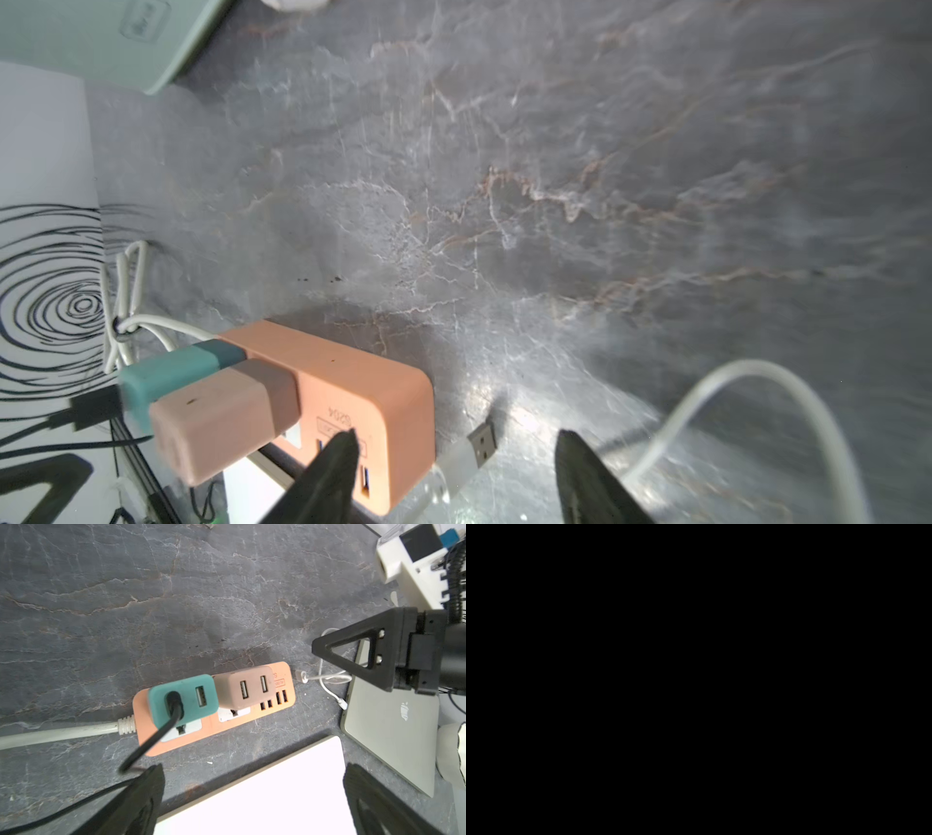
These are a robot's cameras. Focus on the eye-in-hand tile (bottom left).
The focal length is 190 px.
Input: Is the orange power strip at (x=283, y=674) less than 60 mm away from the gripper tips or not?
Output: no
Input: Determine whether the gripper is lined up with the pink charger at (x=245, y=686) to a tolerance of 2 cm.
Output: yes
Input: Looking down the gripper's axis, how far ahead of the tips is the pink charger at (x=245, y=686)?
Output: 6.1 cm
